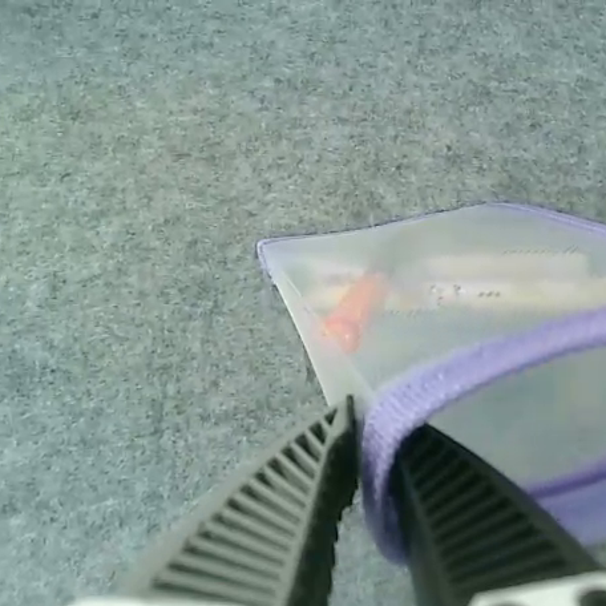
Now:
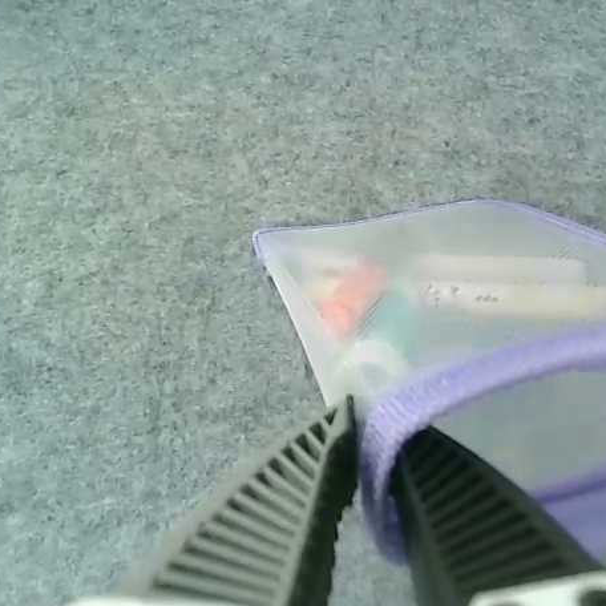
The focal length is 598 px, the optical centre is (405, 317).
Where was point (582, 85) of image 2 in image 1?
[584, 91]
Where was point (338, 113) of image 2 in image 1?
[341, 117]
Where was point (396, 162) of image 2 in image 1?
[399, 166]
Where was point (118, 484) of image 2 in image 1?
[121, 485]
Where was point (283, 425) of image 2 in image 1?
[285, 428]
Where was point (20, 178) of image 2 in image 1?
[25, 181]
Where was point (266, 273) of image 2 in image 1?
[270, 280]
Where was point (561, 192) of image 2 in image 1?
[562, 196]
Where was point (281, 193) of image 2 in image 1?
[284, 196]
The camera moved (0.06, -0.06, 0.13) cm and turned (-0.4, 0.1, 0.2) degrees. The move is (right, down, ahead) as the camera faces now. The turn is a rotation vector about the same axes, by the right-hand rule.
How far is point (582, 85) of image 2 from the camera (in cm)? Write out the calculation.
Same point in image 1: (584, 91)
Lens distortion: small
With the camera's turn undone = (584, 91) rotated by (0.4, -0.1, -0.2) degrees = (583, 86)
Disparity in x = 583 - 582 = 1 px, too small to triangulate
Estimated depth ≈ 34.2 cm
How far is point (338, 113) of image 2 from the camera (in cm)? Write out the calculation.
Same point in image 1: (341, 117)
Lens distortion: small
With the camera's turn undone = (341, 117) rotated by (0.4, -0.1, -0.2) degrees = (339, 113)
Disparity in x = 339 - 338 = 1 px, too small to triangulate
Estimated depth ≈ 33.0 cm
